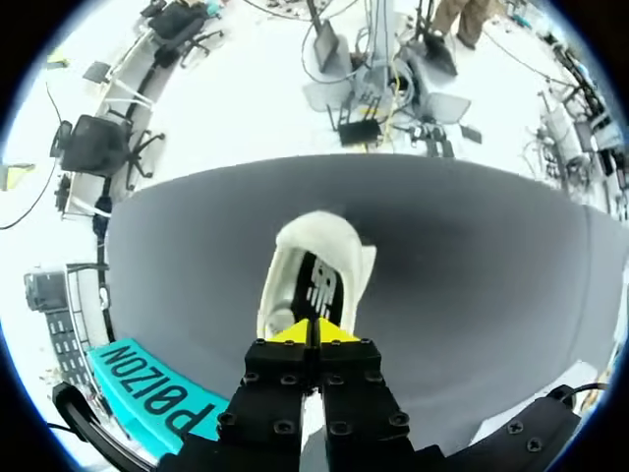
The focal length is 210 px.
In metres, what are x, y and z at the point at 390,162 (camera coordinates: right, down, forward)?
(0.089, -0.095, 0.225)

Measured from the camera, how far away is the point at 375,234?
0.743ft

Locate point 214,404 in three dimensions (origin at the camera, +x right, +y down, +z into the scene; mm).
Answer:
(-177, 284, 246)

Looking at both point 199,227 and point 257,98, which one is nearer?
point 199,227

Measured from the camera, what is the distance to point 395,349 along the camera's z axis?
216mm

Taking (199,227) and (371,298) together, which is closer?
(371,298)

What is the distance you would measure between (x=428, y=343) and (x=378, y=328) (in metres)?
0.070

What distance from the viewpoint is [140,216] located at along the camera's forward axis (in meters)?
0.329

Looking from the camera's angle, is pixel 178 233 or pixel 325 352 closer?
pixel 325 352

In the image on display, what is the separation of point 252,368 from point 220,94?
183.4 cm

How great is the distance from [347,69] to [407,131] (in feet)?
1.308

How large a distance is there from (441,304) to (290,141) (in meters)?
1.101

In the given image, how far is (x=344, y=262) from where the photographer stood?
142 millimetres

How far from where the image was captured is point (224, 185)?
0.274m

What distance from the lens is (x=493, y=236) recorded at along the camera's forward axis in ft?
0.628

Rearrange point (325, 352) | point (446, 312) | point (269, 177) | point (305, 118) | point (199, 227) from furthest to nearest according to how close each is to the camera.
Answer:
point (305, 118), point (199, 227), point (269, 177), point (446, 312), point (325, 352)

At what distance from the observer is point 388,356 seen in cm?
21.7

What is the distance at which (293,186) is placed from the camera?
25.0 cm

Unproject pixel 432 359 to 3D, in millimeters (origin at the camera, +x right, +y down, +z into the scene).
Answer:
(149, 150, 204)

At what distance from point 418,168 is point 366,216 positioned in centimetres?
9.0

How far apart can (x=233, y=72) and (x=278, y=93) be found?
2.178 ft

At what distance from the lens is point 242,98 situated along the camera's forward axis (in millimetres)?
1162

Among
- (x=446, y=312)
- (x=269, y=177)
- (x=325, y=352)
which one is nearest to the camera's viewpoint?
(x=325, y=352)
